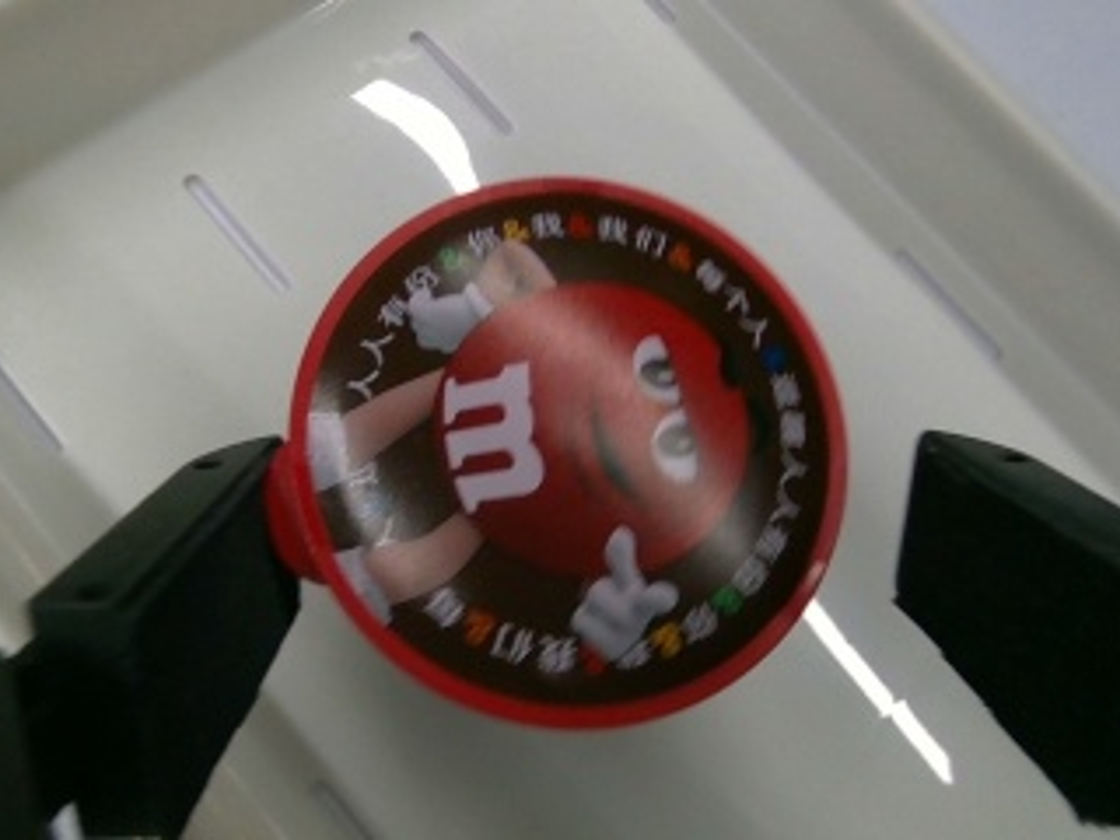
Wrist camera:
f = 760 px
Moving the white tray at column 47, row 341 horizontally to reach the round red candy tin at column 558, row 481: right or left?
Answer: right
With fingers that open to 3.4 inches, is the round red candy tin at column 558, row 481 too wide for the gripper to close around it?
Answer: No
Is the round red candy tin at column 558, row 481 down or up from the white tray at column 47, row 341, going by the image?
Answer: down
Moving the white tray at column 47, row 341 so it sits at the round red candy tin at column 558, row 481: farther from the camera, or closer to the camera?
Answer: closer
